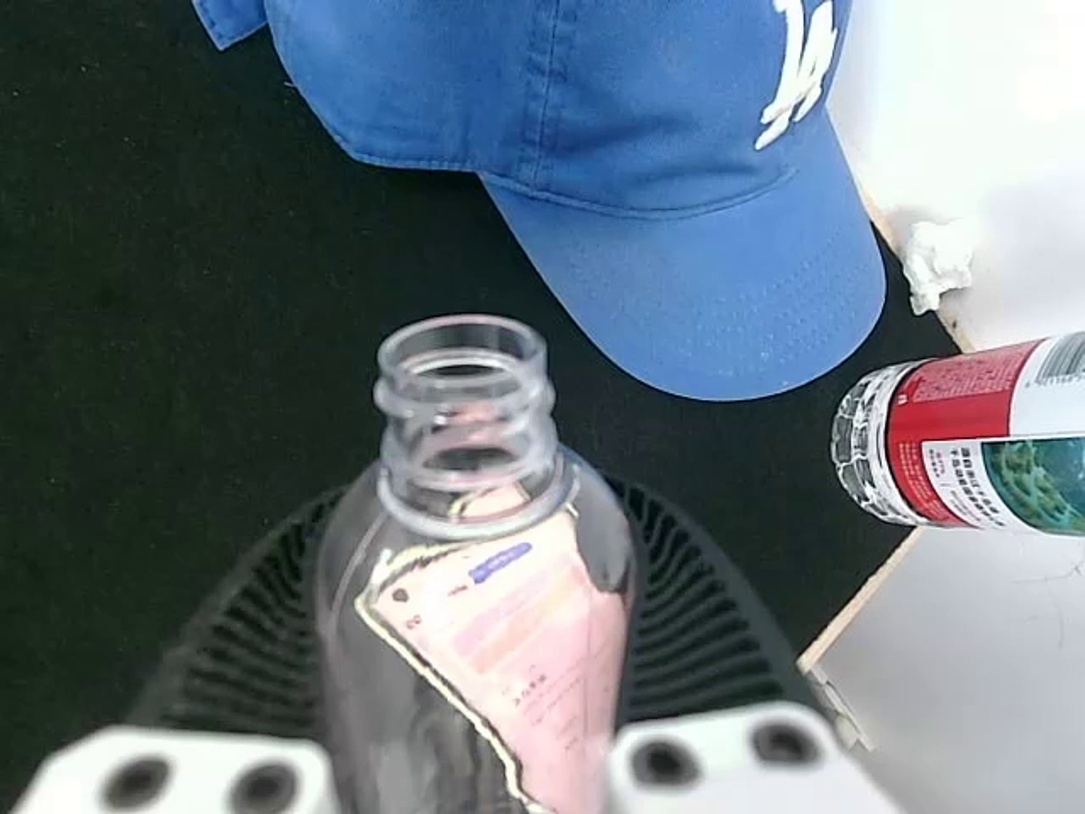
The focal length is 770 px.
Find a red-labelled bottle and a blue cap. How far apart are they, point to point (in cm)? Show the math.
Red-labelled bottle: at (967, 434), depth ≈ 23.0 cm
Blue cap: at (595, 168), depth ≈ 22.2 cm
Difference in the image plane ≈ 13.5 cm
Depth difference = 23.0 - 22.2 = 0.8 cm
Straight-line distance = √(difference in the image plane² + depth difference²) = √(13.5² + 0.8²) = 13.5 cm
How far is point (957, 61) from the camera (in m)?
0.294
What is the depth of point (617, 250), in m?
0.249
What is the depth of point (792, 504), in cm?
28.6
